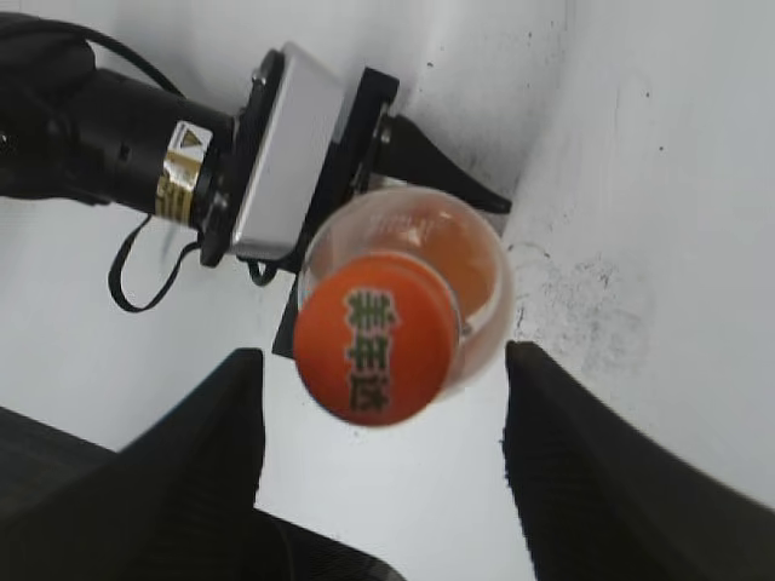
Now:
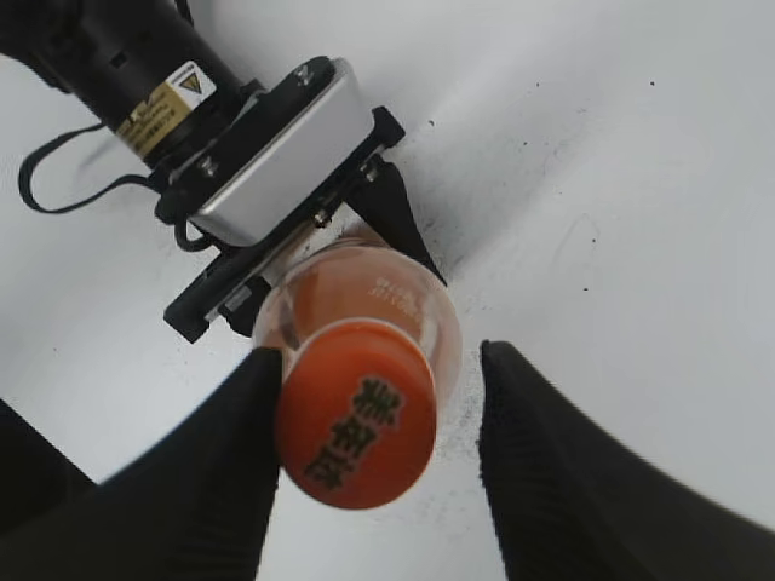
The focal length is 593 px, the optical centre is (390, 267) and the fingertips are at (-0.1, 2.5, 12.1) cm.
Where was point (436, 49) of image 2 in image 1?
out of view
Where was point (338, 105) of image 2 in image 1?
[301, 86]
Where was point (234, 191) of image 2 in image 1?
[249, 210]
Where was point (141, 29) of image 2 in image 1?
[127, 116]
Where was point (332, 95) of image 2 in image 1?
[290, 79]
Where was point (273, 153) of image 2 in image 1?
[265, 160]
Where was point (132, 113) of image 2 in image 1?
[157, 191]
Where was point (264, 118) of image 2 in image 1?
[248, 134]
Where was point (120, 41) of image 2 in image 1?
[118, 136]
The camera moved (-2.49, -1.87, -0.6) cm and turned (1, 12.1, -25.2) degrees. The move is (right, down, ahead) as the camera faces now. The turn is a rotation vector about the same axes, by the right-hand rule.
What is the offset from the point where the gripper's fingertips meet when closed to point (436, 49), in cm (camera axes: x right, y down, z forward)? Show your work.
In image 1: out of view, so can't triangulate
Depth by eye ~ 33.5 cm
Right of the camera = (x - centre x) * depth / focal length = (436 - 390) * 33.5 / 593 = 2.6 cm
Down from the camera = (y - centre y) * depth / focal length = (49 - 267) * 33.5 / 593 = -12.3 cm
Offset = (right, down, depth) - fingertips = (2.6, -12.3, 33.5) - (-0.1, 2.5, 12.1) = (2.7, -14.8, 21.4) cm
Would the fingertips close on that exact spot? no
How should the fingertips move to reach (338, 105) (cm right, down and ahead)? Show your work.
In image 1: (301, 86)
Lens distortion: small
With the camera's turn undone = (301, 86) rotated by (-1, -12.1, 25.2) degrees = (261, 41)
Parallax in x = 261 - 338 = -77 px
Pixels from centre = 261 - 390 = -129 px
Depth = (focal length * move right - pixels from centre * move ahead) / parallax = (593 * (-2.49) - (-129) * (-0.6)) / (-77) = (-1476.57 - 77.4) / (-77) = -1553.97 / (-77) = 20.2 cm
Right of the camera = (x - centre x) * depth / focal length = (338 - 390) * 20.2 / 593 = -1.8 cm
Down from the camera = (y - centre y) * depth / focal length = (105 - 267) * 20.2 / 593 = -5.5 cm
Offset = (right, down, depth) - fingertips = (-1.8, -5.5, 20.2) - (-0.1, 2.5, 12.1) = (-1.7, -8.0, 8.1) cm
Would the fingertips close on that exact spot? no
